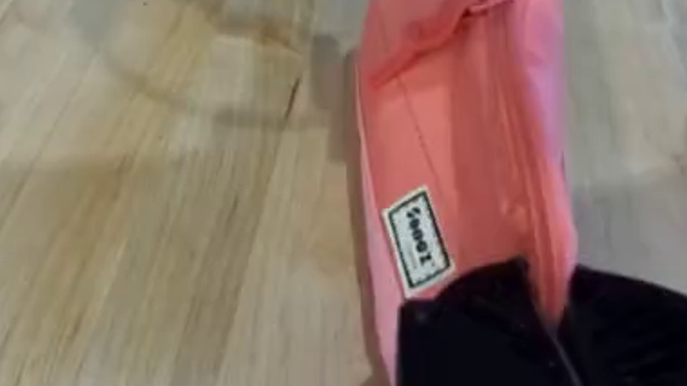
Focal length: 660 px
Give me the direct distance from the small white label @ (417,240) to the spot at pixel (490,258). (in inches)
Close to 1.3 inches.
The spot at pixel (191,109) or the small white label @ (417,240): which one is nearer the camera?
The small white label @ (417,240), it seems.
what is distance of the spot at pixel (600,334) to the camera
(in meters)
Roughly 0.136 meters from the viewpoint.
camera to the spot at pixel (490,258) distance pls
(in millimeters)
It's roughly 207 millimeters from the lens.
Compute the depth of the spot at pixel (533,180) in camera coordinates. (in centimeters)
19.8 centimeters.
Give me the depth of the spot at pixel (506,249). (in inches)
7.9 inches or so.
